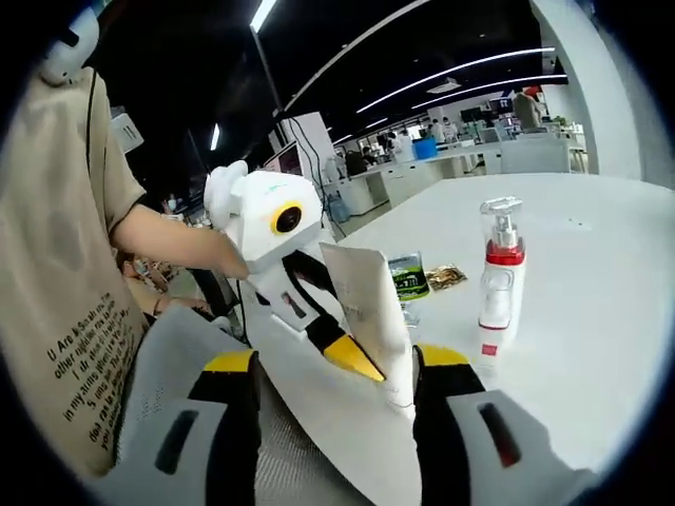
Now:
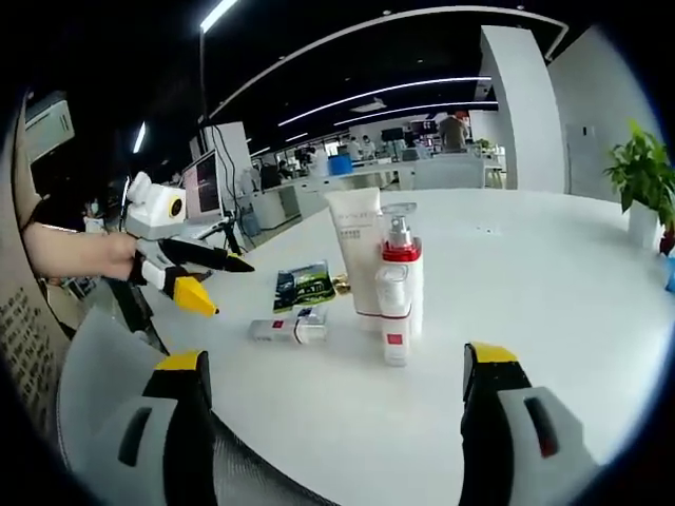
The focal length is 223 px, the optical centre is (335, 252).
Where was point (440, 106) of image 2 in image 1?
[512, 83]
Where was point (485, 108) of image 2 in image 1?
[555, 81]
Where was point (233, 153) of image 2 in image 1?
[315, 142]
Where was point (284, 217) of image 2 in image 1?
[372, 203]
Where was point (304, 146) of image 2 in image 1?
[385, 131]
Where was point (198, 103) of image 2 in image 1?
[270, 98]
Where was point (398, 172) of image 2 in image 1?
[483, 155]
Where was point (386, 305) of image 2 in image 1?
[486, 314]
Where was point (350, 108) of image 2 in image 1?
[425, 90]
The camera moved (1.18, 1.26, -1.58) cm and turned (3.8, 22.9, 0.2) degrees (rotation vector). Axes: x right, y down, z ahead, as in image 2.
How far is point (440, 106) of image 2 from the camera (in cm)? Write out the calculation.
Match in image 1: (512, 83)
Lens distortion: too large to triangulate
Estimated depth: about 406.1 cm
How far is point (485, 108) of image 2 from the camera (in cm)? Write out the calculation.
Match in image 1: (555, 81)
Lens distortion: too large to triangulate
Estimated depth: about 363.5 cm
